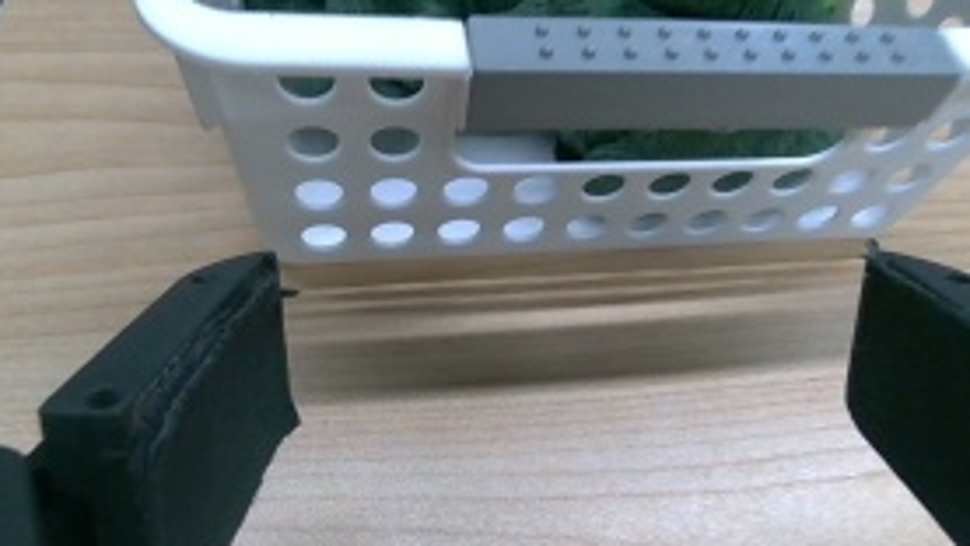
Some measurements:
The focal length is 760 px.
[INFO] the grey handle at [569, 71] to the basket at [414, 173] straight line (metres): 0.044
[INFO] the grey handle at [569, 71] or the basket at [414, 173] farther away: basket
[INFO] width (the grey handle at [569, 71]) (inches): 0.6
